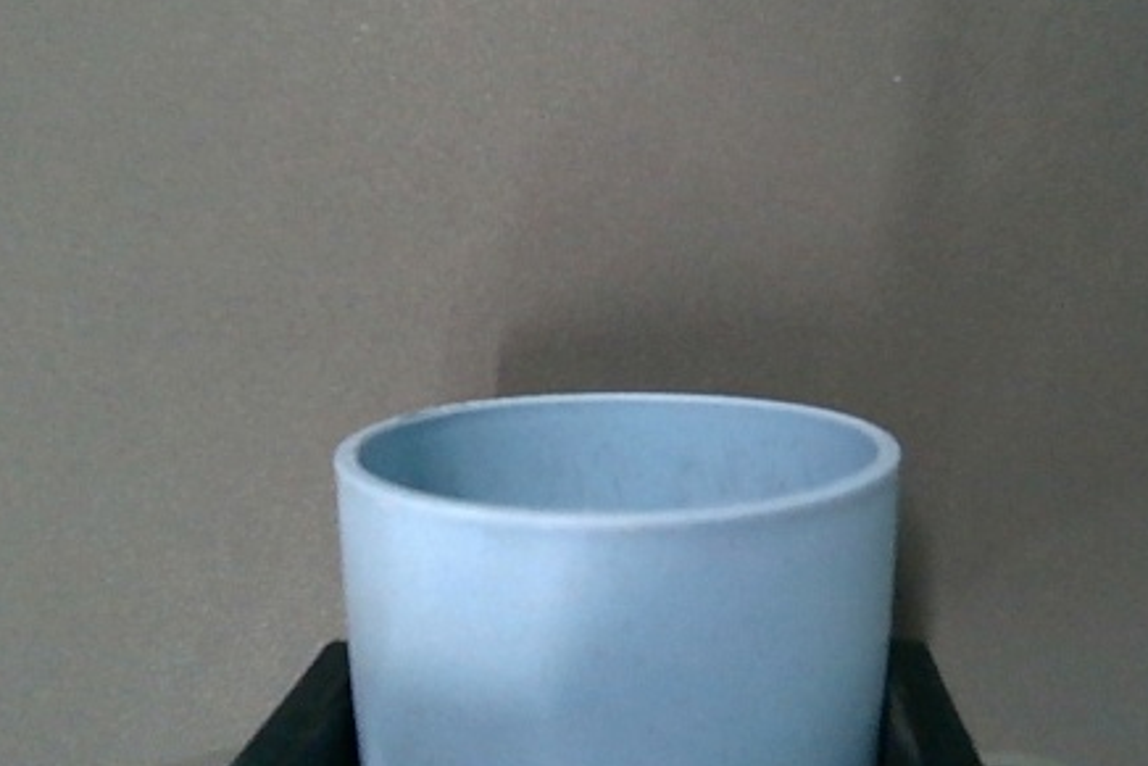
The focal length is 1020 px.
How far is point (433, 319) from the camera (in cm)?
18.3
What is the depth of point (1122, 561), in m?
0.180
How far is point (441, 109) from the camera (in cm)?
18.3
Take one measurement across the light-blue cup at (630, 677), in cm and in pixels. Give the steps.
Actual size ≈ 6.7 cm
Edge pixels: (354, 677), (883, 677)
Size in pixels = 883 - 354 = 529 px
